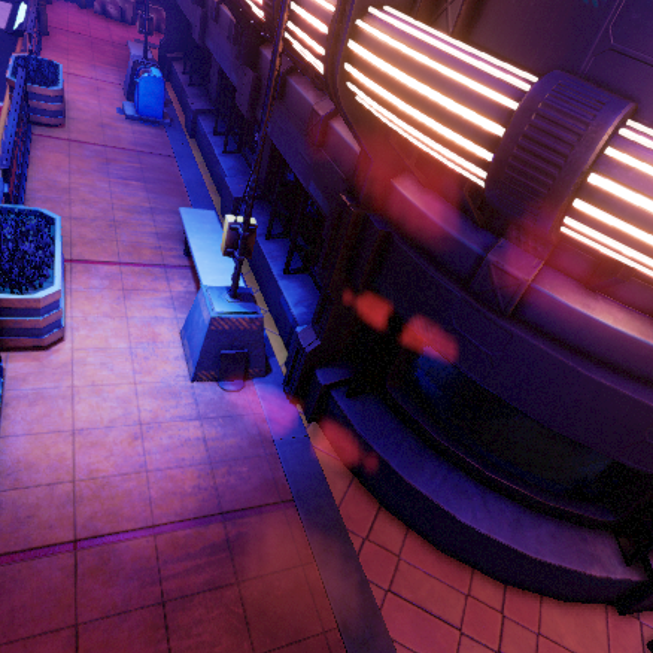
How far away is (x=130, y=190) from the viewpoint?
10591mm

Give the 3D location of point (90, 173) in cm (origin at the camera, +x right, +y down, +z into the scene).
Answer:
(-489, -313, 1066)

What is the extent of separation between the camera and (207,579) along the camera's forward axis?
182 inches

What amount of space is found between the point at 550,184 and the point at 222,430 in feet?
15.6

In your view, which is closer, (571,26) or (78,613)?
(571,26)

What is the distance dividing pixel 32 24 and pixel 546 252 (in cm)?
1492

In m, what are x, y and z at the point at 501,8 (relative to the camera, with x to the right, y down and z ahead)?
(1.32, -2.36, 3.71)

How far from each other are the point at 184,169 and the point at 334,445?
864 centimetres

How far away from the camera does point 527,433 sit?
16.8 feet

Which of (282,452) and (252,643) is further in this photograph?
(282,452)

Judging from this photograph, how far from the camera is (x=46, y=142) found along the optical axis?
36.8 feet

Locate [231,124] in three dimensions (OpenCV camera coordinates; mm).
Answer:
(-2291, -4930, 12505)

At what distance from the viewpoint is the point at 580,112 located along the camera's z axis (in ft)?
9.14

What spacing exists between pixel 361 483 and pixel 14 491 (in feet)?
12.4

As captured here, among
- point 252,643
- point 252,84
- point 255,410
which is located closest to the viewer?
point 252,643

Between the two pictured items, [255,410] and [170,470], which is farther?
[255,410]

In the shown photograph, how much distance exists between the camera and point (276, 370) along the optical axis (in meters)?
7.30

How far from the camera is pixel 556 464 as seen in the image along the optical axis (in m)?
5.17

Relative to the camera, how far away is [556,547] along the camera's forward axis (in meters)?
5.12

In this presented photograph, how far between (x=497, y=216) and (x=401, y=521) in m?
3.73

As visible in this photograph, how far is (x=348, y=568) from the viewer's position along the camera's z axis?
503cm

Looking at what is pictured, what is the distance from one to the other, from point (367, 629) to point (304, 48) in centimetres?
587

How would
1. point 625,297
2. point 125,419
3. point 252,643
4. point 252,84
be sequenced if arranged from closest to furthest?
point 625,297
point 252,643
point 125,419
point 252,84
